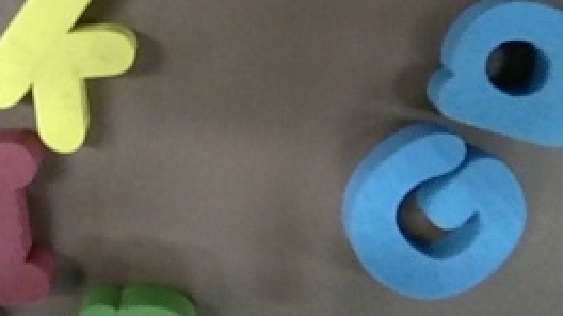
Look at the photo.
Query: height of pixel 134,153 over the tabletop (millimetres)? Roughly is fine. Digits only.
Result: 0
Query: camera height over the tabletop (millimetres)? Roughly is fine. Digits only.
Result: 147
